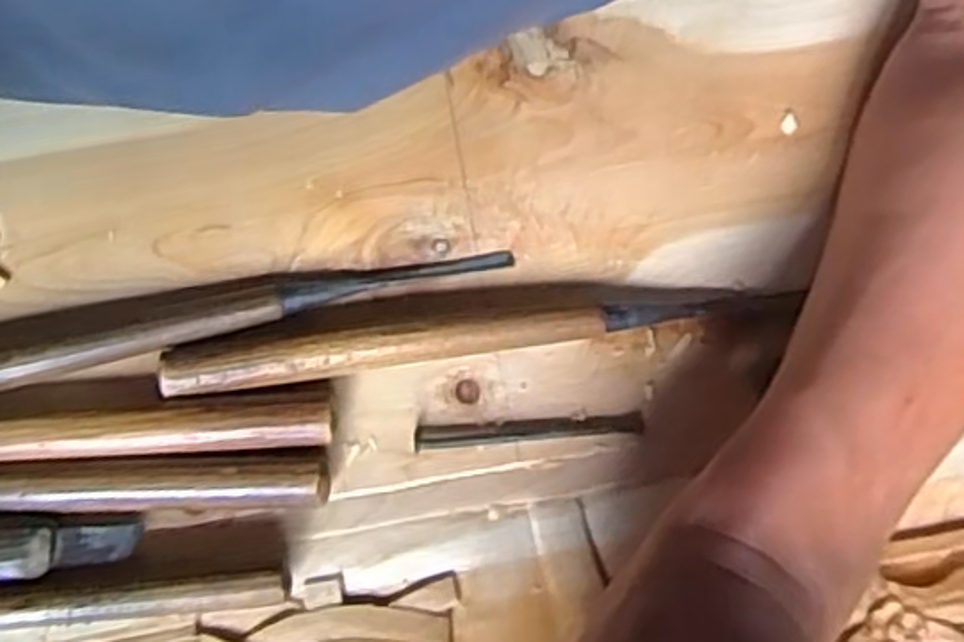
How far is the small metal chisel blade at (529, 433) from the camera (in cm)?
36.3
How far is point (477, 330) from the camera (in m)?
0.354
